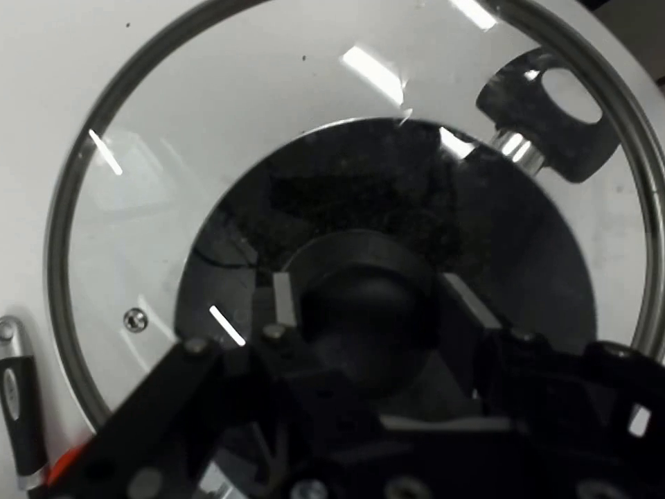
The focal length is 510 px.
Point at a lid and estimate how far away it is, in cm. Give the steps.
Location: (394, 136)
Edge pixels: (50, 226), (658, 151)
Size in the image = sqrt((658 - 50)^2 + (226 - 151)^2) = 613 px
Actual size ≈ 24.1 cm
Distance = focal length * actual size / size in the image = 510 * 24.1 / 613 = 20.1 cm
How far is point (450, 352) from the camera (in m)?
0.152
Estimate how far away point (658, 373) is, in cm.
11.1
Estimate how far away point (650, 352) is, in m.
0.200
